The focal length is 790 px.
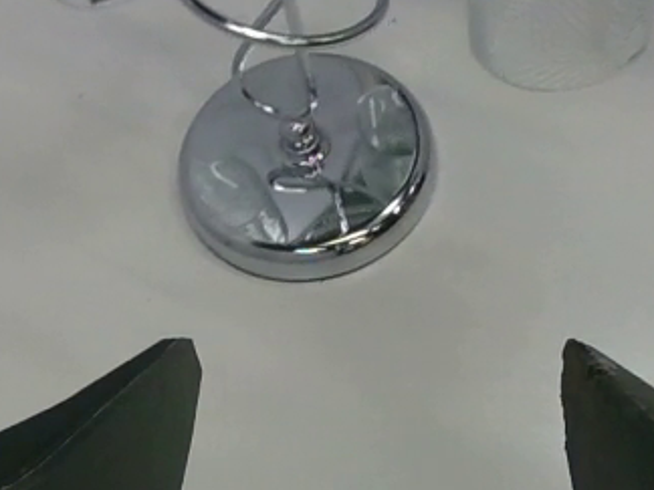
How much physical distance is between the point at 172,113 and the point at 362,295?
17.7 cm

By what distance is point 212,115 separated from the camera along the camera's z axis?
0.468 metres

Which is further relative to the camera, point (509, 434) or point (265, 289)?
point (265, 289)

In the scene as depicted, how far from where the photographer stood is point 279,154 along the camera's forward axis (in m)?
0.441

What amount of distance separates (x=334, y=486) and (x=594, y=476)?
0.862ft

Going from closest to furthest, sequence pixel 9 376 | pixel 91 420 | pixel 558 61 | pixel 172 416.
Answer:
pixel 91 420, pixel 172 416, pixel 558 61, pixel 9 376

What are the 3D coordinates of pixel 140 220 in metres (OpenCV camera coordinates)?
(-0.107, -0.014, 0.459)

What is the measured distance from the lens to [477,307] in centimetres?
40.2

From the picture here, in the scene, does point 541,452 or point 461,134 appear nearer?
point 541,452

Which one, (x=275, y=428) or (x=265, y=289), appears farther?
(x=265, y=289)

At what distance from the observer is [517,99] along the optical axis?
465 millimetres

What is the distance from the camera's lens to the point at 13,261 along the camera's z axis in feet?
1.502

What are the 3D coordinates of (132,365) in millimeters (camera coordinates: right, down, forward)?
(-32, 20, 132)

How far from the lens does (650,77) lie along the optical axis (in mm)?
459

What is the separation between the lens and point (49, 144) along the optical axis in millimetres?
498

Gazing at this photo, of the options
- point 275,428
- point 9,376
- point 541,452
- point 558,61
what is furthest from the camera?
point 9,376

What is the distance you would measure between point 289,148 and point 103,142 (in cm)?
12.9

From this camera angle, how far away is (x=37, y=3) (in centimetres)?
56.3

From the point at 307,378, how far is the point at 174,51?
0.809 ft

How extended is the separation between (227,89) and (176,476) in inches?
14.27

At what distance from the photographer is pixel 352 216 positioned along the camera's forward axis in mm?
421

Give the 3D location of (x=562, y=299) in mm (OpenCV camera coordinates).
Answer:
(121, 28, 398)

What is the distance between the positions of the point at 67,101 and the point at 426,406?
30.4cm
